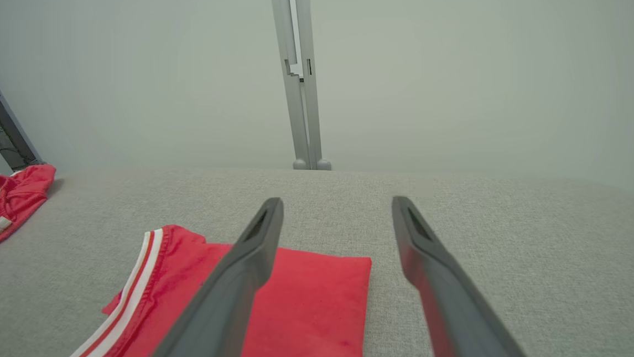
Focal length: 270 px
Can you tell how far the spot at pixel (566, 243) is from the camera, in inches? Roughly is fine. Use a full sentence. The spot at pixel (566, 243) sits 11 inches from the camera.
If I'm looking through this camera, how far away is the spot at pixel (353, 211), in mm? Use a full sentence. The camera sees the spot at pixel (353, 211) at a depth of 341 millimeters.
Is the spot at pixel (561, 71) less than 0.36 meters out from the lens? no
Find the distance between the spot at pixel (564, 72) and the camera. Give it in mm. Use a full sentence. The z-distance from the camera to the spot at pixel (564, 72) is 552 millimeters.
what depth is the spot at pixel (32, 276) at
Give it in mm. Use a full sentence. The depth of the spot at pixel (32, 276) is 294 millimeters.
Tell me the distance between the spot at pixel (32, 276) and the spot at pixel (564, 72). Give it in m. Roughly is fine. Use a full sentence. Going straight from the spot at pixel (32, 276) to the spot at pixel (564, 72) covers 0.94 meters.
